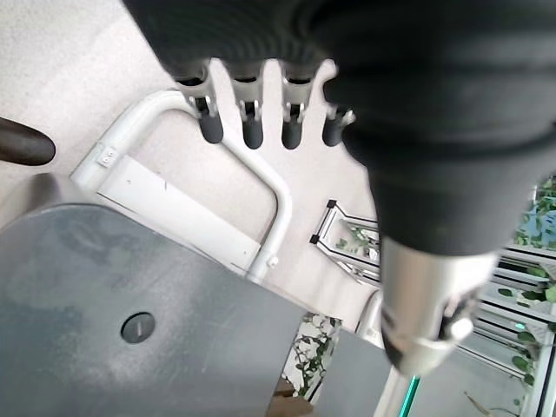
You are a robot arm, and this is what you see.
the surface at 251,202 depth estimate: 801 mm.
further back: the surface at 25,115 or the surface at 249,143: The surface at 25,115.
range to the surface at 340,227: 1135 mm.
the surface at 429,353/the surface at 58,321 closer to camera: The surface at 429,353.
